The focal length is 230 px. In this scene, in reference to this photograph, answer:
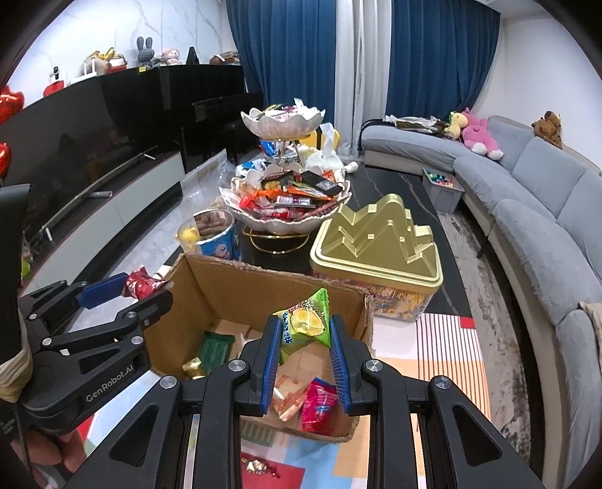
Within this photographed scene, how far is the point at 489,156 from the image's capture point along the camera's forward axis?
1378 mm

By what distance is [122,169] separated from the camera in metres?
1.144

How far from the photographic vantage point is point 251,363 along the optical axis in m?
0.079

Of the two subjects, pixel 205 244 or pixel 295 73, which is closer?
pixel 205 244

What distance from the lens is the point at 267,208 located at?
44.6cm

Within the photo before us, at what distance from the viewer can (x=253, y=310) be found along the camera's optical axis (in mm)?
307

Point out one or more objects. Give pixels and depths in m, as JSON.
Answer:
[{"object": "bench", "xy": [384, 184], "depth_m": 0.783}]

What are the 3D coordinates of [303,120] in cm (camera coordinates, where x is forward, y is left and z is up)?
(41.8, 0.2, 28.5)

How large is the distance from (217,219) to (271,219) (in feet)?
0.341

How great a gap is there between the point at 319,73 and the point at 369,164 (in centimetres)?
118.8

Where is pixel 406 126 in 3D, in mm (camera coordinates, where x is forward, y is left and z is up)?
(1553, -842, 1095)

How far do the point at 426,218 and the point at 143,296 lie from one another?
2.296 feet

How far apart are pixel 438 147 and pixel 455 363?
5.555 feet

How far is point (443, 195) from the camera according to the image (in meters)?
1.343

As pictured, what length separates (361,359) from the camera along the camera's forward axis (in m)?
0.081

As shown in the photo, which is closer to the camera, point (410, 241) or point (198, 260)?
point (198, 260)

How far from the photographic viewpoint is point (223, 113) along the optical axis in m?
1.528

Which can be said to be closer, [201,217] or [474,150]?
[201,217]
